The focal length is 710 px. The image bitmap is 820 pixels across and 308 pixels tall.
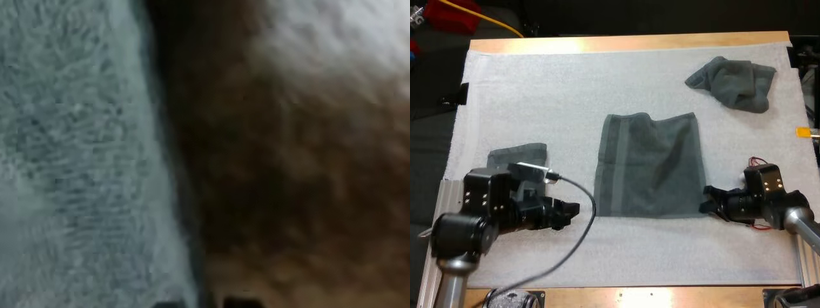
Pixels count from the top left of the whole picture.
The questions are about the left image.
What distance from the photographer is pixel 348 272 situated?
0.12 metres

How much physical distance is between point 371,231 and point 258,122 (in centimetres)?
2.6

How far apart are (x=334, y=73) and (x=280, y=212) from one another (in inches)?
1.13

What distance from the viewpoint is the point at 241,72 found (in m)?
0.12

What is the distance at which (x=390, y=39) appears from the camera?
4.03 inches

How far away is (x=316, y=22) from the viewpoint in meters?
0.11

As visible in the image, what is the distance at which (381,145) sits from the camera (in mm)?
110

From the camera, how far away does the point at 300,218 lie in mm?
125

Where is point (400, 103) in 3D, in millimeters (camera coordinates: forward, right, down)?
(105, 28, -7)

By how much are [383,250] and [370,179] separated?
0.01 meters

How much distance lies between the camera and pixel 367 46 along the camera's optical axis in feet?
0.34

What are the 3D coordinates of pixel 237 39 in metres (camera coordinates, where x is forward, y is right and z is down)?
(0.118, 0.005, -0.019)

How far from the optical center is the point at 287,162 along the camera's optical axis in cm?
12.2
